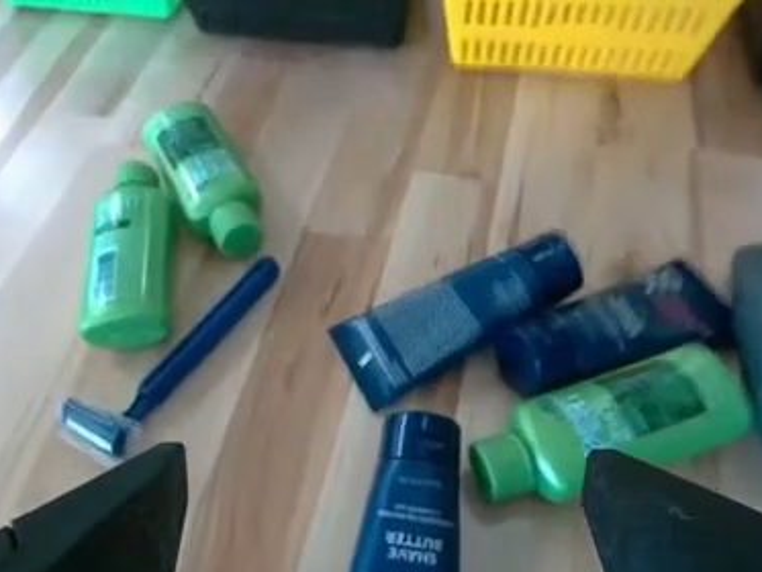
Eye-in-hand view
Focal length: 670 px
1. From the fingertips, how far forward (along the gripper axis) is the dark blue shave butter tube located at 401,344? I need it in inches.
Around 6.6in forward.
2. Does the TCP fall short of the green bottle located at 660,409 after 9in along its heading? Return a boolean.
false
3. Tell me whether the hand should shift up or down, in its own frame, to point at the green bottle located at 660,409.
In the gripper's frame, pointing straight at the green bottle located at 660,409 requires the gripper to move down.
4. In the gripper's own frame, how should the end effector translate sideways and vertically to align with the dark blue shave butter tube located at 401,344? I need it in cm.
To center the dark blue shave butter tube located at 401,344 on the tool axis, the gripper moves 2.0cm to the right and 2.8cm down.
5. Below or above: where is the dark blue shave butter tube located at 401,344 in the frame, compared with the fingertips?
The dark blue shave butter tube located at 401,344 appears above the fingertips in the frame.
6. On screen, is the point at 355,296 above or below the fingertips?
In the image, the point at 355,296 is above the fingertips.
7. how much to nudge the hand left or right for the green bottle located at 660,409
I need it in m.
0.109m to the right to line up with the green bottle located at 660,409.
